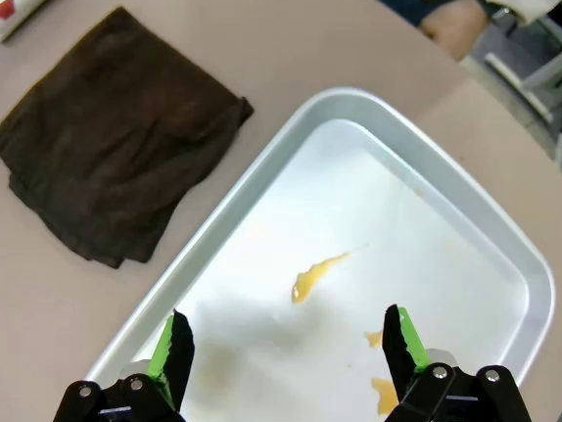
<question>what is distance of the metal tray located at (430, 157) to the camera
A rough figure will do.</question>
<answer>27 centimetres.</answer>
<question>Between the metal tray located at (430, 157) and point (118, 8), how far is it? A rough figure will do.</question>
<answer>29 centimetres.</answer>
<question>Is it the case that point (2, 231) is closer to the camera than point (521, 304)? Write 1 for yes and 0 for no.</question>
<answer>1</answer>
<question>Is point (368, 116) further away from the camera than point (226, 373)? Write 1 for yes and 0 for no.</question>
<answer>1</answer>
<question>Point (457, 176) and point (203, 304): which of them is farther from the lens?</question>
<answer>Point (457, 176).</answer>
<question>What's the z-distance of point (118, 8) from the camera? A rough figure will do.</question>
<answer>25 centimetres.</answer>
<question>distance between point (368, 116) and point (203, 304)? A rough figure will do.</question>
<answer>19 centimetres.</answer>
